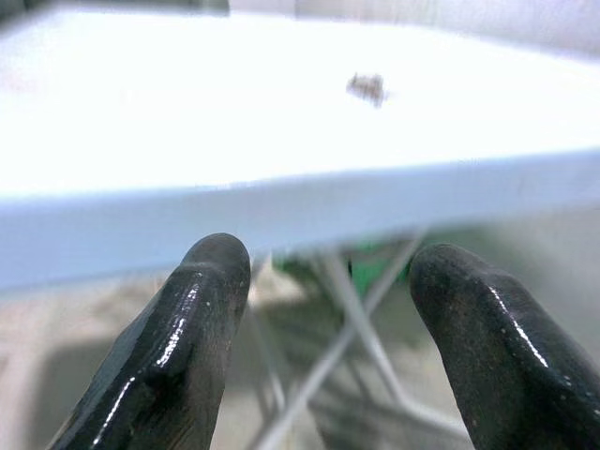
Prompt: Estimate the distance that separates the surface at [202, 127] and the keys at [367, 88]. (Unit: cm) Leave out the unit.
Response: 15.0

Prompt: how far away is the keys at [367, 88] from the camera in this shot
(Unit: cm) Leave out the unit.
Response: 30.3

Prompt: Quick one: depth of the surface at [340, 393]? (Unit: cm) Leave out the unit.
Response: 93.3

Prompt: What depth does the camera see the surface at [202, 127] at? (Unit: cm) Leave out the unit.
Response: 21.3

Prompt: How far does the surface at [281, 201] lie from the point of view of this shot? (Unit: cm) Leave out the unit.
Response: 16.9

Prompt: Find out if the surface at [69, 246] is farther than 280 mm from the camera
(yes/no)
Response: No.

